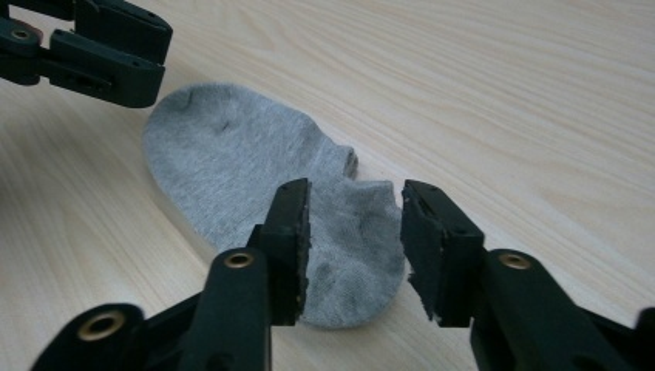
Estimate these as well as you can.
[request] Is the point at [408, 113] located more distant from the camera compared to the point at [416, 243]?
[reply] yes
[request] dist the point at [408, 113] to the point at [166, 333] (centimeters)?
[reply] about 17.9 cm
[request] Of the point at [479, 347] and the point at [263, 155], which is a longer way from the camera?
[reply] the point at [263, 155]
